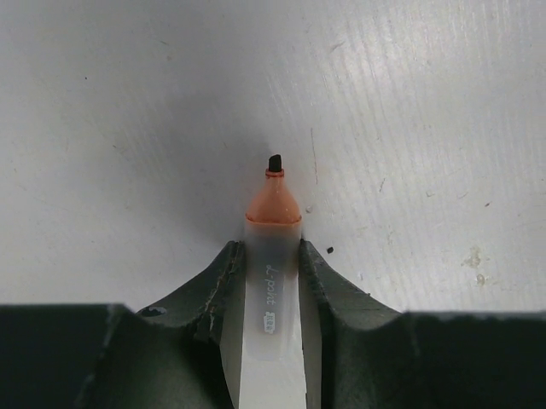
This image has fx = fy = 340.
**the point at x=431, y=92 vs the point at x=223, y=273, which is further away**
point at x=431, y=92

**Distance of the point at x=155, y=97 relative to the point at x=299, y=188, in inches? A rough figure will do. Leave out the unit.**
3

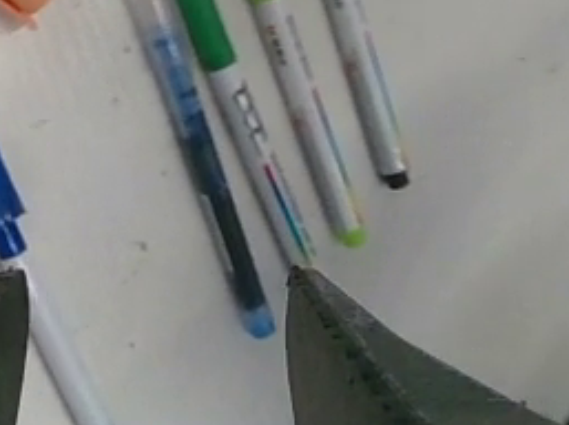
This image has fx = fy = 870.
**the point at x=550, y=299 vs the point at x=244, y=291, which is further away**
point at x=550, y=299

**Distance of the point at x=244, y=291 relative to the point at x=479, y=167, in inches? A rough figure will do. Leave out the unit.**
6

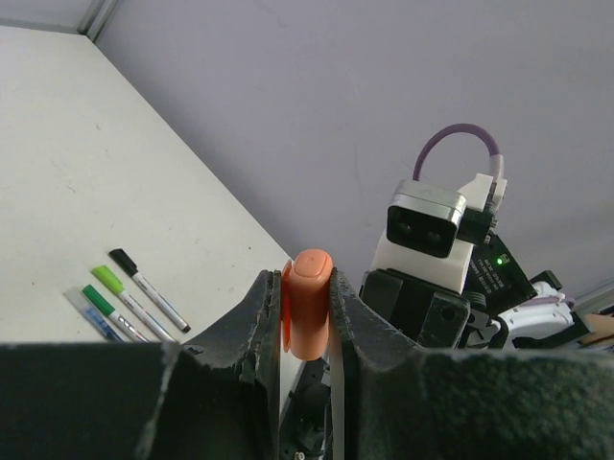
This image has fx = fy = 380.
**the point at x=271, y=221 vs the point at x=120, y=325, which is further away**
point at x=271, y=221

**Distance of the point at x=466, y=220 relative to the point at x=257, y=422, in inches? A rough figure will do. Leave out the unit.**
8

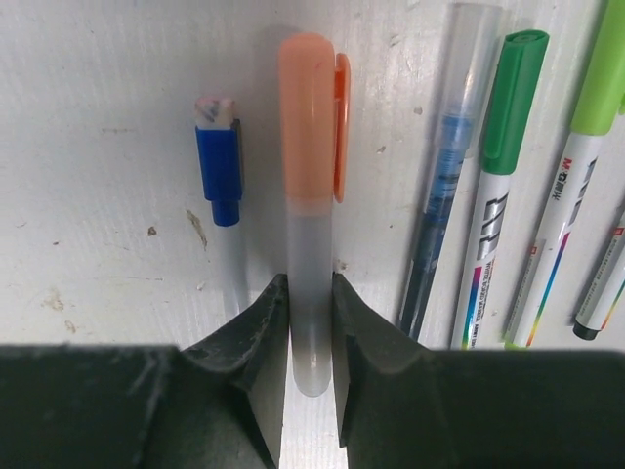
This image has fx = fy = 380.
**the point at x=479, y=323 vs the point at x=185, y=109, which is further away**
point at x=479, y=323

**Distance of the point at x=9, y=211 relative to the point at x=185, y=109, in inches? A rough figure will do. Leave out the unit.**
3

